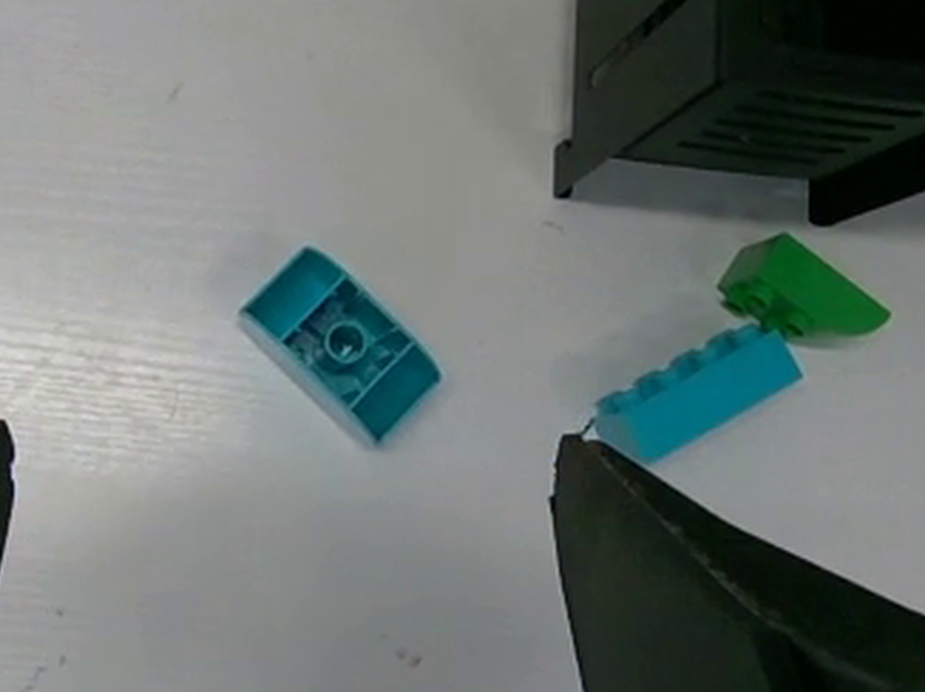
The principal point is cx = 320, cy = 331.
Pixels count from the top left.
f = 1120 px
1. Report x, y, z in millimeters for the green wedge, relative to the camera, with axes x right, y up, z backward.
(165, 15, -379)
